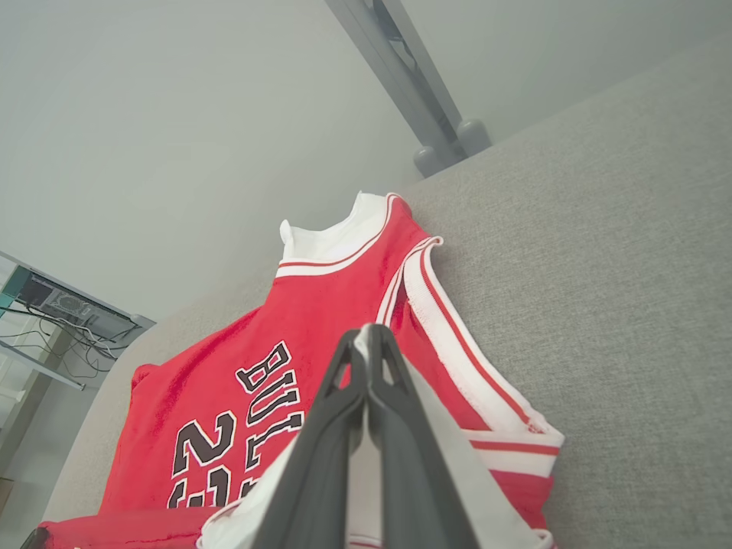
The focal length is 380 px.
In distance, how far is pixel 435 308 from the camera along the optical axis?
21.6 centimetres

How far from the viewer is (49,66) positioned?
546 millimetres

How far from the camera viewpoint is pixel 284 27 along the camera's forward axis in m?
0.490

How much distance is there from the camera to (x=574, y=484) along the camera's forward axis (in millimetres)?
143

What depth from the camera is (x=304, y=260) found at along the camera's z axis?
0.332 meters

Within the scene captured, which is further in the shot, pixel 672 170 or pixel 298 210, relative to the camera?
pixel 298 210

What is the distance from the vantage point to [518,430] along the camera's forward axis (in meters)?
0.156

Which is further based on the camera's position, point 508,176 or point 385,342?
point 508,176

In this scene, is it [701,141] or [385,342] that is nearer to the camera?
[385,342]

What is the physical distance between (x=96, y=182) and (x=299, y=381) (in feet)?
2.246

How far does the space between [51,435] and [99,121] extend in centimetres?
163.8

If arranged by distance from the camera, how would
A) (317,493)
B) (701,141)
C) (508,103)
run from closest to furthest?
(317,493) < (701,141) < (508,103)

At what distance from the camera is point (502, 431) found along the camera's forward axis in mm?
160

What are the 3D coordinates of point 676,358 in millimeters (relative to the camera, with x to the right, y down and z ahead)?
(125, 34, 148)

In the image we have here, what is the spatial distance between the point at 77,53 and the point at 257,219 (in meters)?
0.350

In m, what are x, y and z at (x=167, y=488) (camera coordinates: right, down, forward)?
(-0.162, 0.174, 0.288)

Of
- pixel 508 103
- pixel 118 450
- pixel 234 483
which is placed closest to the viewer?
pixel 234 483

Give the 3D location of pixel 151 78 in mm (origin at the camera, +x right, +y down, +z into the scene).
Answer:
(-307, -280, 551)

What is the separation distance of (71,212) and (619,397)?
3.145 ft

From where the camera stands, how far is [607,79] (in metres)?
0.500

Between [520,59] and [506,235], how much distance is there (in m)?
0.376

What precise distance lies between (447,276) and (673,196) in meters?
0.123

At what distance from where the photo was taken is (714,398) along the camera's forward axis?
0.134 meters
